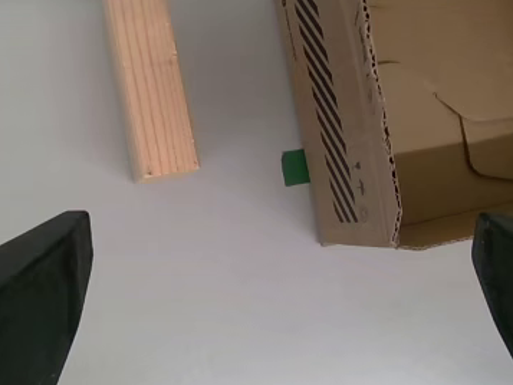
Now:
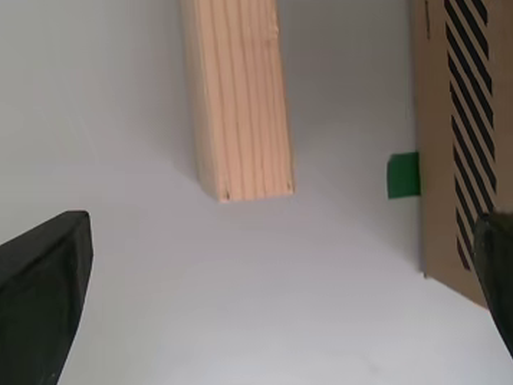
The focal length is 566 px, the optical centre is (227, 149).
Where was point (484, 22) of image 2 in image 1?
[322, 37]
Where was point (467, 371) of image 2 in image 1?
[368, 322]
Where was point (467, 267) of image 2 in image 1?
[346, 221]
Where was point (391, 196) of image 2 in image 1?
[287, 184]
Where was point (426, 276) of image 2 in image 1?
[323, 245]
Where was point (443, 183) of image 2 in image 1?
[320, 164]
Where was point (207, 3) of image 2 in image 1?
[125, 38]
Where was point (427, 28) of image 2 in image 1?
[294, 52]
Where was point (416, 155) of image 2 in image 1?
[302, 151]
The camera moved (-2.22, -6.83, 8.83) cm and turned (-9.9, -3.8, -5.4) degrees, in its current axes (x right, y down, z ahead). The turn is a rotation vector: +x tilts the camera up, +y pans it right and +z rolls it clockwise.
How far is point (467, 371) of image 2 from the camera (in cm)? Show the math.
In image 1: (368, 322)
Lens distortion: small
Without the rotation = (368, 322) rotated by (9.9, 3.8, 5.4) degrees = (390, 235)
Disparity in y = 235 − 371 = -136 px
Pixels from centre = 235 − 149 = 86 px
Depth = (focal length × move down − pixels from centre × move ahead) ÷ disparity = (566 × (-6.83) − 86 × 8.83) ÷ (-136) = (-3865.78 − 759.38) ÷ (-136) = -4625.16 ÷ (-136) = 34.0 cm
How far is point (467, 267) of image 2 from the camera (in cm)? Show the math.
In image 1: (346, 221)
Lens distortion: small
Without the rotation = (346, 221) rotated by (9.9, 3.8, 5.4) degrees = (382, 136)
Disparity in y = 136 − 267 = -131 px
Pixels from centre = 136 − 149 = -13 px
Depth = (focal length × move down − pixels from centre × move ahead) ÷ disparity = (566 × (-6.83) − (-13) × 8.83) ÷ (-131) = (-3865.78 − (-114.79)) ÷ (-131) = -3750.99 ÷ (-131) = 28.6 cm
